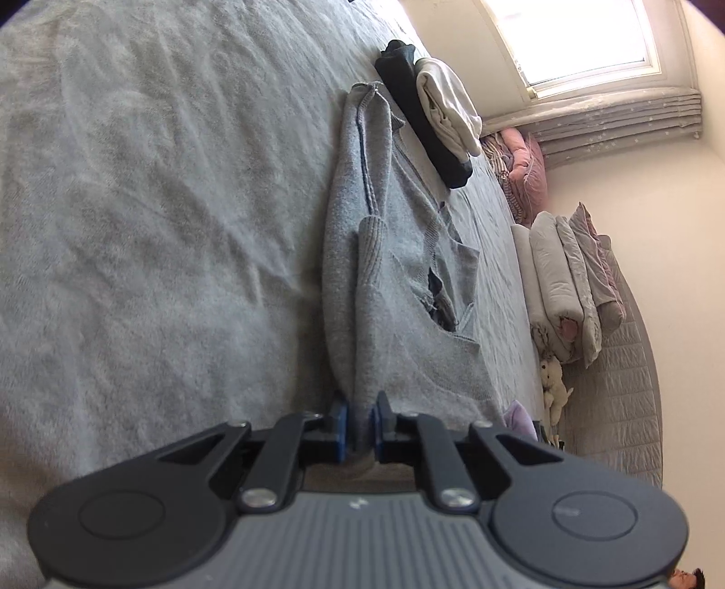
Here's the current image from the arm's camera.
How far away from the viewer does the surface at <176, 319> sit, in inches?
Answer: It's 4.5 in away.
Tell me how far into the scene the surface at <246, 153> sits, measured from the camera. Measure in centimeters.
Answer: Approximately 17.1 cm.
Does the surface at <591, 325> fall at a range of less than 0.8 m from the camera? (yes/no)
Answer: No.
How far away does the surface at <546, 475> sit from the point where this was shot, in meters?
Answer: I'd say 0.062 m.
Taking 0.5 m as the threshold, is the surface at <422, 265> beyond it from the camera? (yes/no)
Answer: No.
